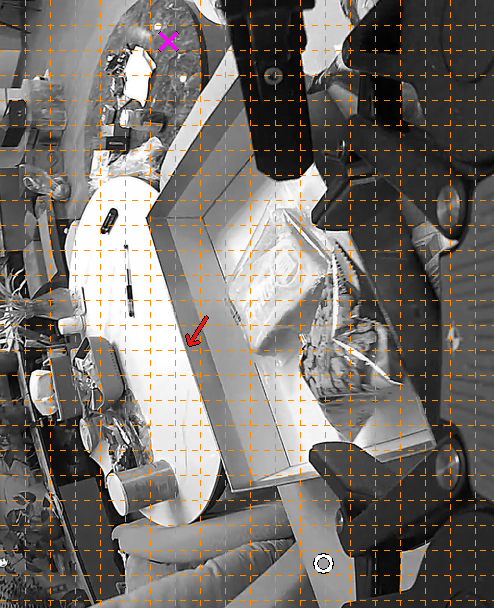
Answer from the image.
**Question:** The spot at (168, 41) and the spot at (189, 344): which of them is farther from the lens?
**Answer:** The spot at (168, 41).

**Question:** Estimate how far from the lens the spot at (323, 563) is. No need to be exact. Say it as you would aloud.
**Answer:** Thirty-six centimetres.

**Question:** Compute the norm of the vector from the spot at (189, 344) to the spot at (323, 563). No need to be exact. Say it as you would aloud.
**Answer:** Twenty-four centimetres.

